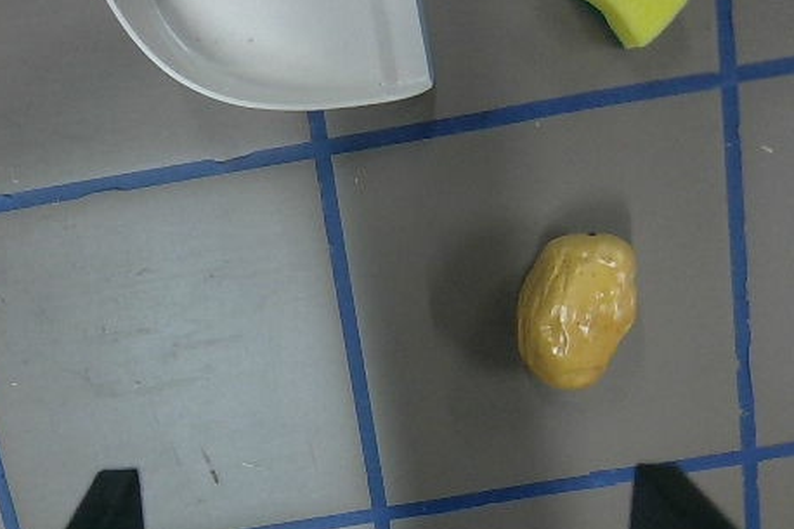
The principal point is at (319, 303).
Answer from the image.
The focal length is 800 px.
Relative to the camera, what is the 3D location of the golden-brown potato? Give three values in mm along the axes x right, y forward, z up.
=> 142, 442, -2
